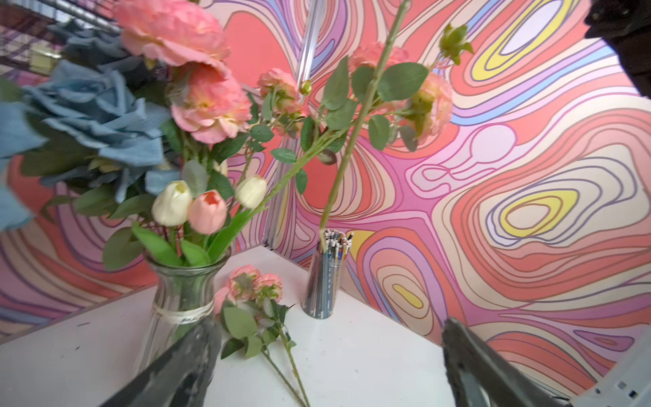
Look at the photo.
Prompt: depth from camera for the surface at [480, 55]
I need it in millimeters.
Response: It's roughly 540 millimeters from the lens.

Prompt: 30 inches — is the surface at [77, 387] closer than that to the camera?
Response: yes

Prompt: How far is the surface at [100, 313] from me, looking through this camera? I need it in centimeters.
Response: Its depth is about 41.5 centimeters.

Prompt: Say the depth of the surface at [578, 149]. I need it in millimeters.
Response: The camera is 481 millimeters from the surface at [578, 149].

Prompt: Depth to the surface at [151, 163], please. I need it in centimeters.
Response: Depth: 18.0 centimeters.

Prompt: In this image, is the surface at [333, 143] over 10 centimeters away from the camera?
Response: yes

